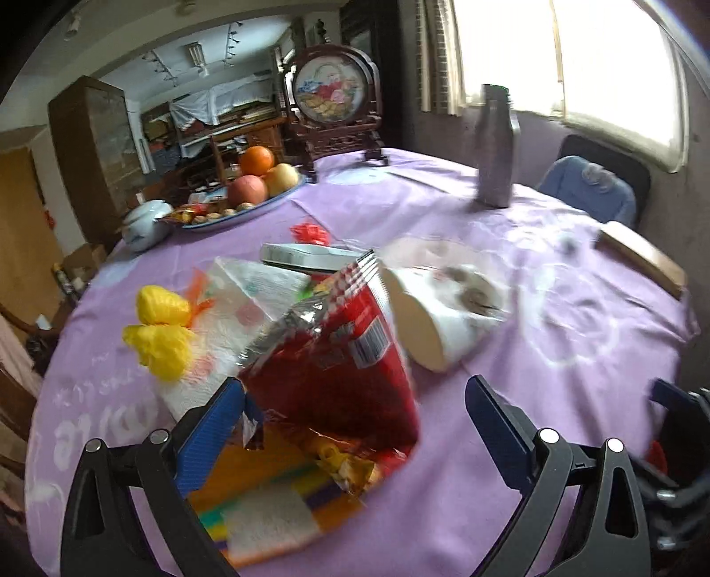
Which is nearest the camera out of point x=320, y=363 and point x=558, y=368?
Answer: Point x=320, y=363
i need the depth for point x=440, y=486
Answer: 11.5 centimetres
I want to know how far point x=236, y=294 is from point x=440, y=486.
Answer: 16.1 centimetres
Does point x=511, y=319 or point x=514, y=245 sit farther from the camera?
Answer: Point x=514, y=245
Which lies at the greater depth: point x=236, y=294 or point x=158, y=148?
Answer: Point x=158, y=148
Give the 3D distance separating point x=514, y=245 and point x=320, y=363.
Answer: 29.9 centimetres
